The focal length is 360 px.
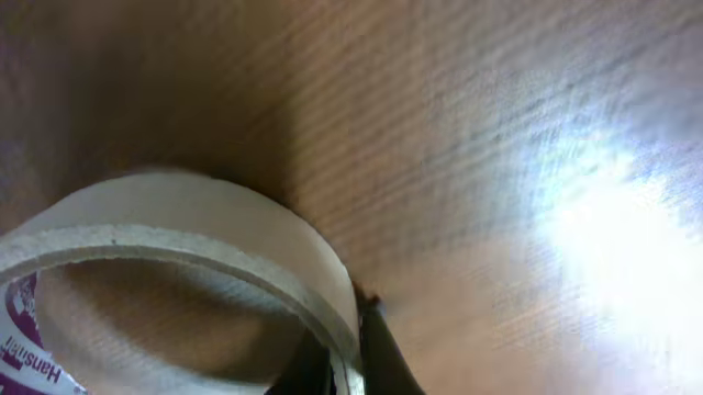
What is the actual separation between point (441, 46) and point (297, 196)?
0.046 meters

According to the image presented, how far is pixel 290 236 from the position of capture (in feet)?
0.249

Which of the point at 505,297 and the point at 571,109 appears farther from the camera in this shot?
the point at 505,297

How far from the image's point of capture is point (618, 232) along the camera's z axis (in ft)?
0.289

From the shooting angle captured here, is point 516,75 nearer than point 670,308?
Yes

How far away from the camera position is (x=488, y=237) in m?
0.090

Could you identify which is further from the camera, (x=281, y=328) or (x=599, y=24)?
(x=281, y=328)

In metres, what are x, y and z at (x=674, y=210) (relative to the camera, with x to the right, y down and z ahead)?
(0.079, 0.003, 0.085)

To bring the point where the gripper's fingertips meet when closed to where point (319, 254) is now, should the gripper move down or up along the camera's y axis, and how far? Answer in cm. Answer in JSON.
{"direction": "up", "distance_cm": 2.2}

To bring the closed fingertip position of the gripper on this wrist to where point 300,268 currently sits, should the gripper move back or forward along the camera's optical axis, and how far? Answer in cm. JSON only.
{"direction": "back", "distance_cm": 2.5}

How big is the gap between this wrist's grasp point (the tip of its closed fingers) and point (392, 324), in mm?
16

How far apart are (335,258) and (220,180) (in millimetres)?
34

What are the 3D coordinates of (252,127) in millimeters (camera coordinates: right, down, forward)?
(-21, -15, 79)

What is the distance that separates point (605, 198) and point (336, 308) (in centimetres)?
6.9

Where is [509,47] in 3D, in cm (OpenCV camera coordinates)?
(3.2, -3.0, 7.0)

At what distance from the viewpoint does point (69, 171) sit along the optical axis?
84 millimetres

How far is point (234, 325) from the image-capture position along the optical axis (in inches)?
3.99

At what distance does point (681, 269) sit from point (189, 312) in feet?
0.439

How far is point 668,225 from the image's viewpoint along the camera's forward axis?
0.285ft

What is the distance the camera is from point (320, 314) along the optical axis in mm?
69

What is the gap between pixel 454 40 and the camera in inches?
2.76

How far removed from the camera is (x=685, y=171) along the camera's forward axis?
8.1 centimetres

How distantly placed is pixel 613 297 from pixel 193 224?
10.8 cm

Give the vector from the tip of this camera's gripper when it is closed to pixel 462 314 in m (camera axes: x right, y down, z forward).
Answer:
(0.033, -0.001, 0.006)

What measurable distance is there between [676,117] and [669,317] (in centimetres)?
6.0
